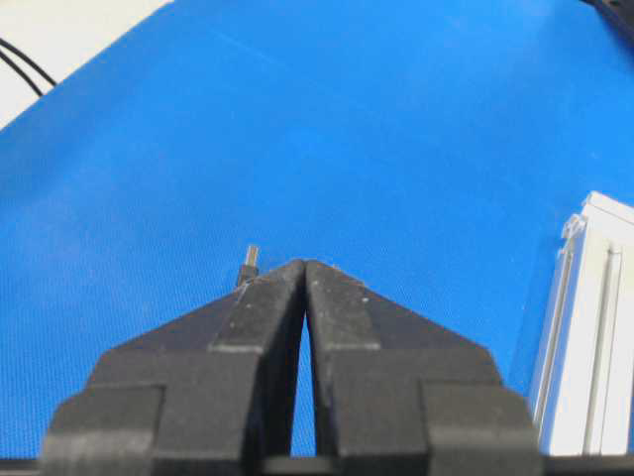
### Give me the depth of the spot at pixel (x=145, y=59). [mm] No need to be exact. Just the number.
346

### Give me the depth of the spot at pixel (x=66, y=26). [mm] No need to be exact. Just the number.
372

### Give me the depth of the spot at pixel (x=299, y=93). [mm] No need to be exact. Just the number.
356

### Give me the depth of the spot at pixel (x=361, y=29). [mm] No need to be exact. Just the number.
393

### Give me the depth of the spot at pixel (x=446, y=168). [mm] No need to be exact. Just the number.
342

### Give me the depth of the spot at pixel (x=329, y=247). [mm] No need to be exact. Just the number.
291

